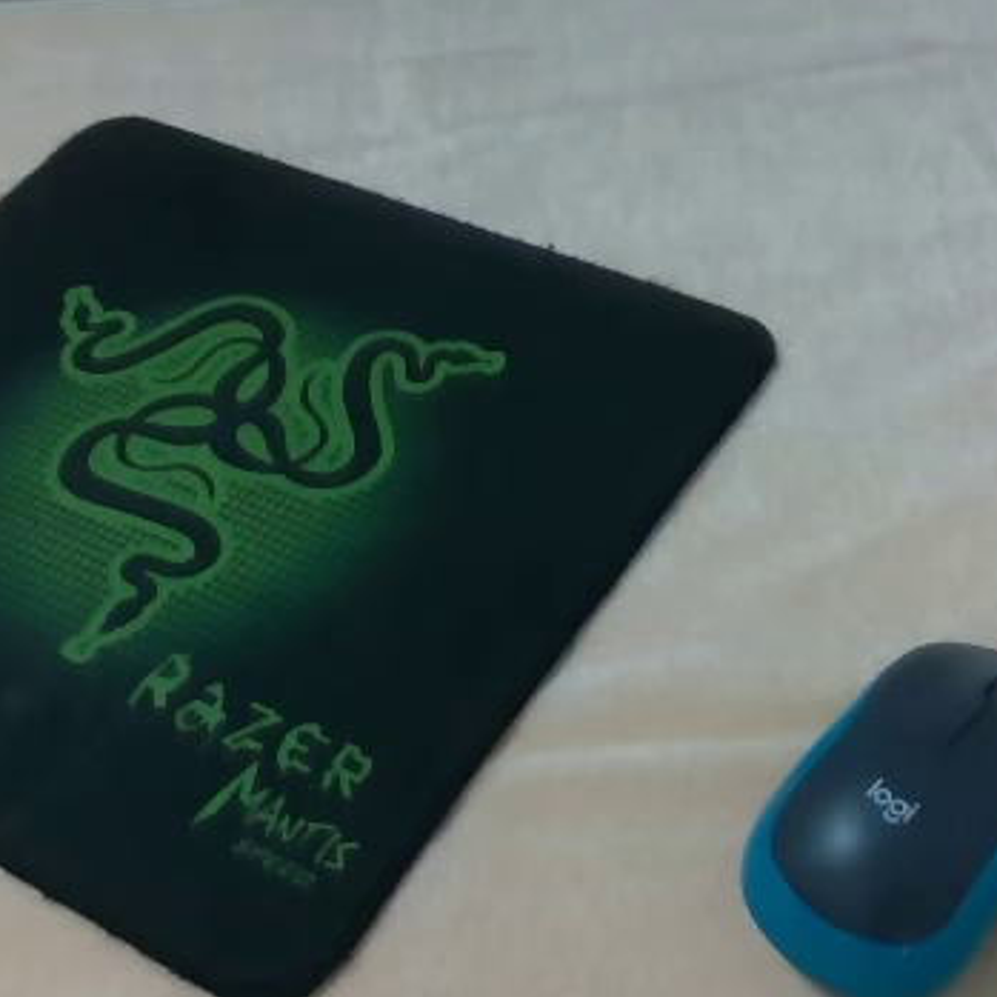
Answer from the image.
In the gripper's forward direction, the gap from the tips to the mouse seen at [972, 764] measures 22 centimetres.
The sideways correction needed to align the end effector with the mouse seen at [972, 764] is 9 centimetres to the right.
